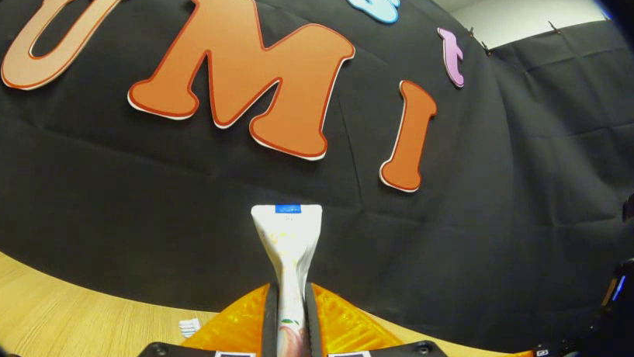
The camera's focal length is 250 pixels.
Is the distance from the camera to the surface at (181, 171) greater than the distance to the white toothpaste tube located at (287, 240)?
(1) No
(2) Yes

2

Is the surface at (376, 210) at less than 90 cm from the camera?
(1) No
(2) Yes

2

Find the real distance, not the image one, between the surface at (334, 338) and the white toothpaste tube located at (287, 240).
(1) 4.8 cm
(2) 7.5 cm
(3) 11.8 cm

2

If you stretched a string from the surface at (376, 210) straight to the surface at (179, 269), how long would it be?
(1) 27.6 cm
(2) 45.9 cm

2

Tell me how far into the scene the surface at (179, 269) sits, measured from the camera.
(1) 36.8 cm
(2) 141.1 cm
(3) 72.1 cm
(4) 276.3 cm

1

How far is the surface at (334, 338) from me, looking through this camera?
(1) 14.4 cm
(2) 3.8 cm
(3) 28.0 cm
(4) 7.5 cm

4

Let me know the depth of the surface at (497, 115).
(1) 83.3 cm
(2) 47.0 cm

1

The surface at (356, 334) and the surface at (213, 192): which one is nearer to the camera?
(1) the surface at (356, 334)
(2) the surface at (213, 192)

1

